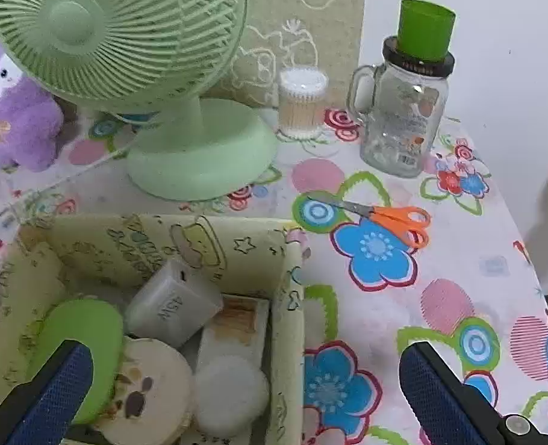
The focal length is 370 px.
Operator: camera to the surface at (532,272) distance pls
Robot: 32.1 cm
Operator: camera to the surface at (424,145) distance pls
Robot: 35.8 cm
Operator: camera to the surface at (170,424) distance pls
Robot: 18.5 cm
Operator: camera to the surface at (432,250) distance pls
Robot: 33.9 cm
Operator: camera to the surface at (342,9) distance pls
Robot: 39.8 cm
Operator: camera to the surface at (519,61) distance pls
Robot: 42.9 cm
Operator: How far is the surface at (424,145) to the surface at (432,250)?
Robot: 10.8 cm
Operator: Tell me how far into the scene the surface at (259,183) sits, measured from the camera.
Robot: 39.5 cm
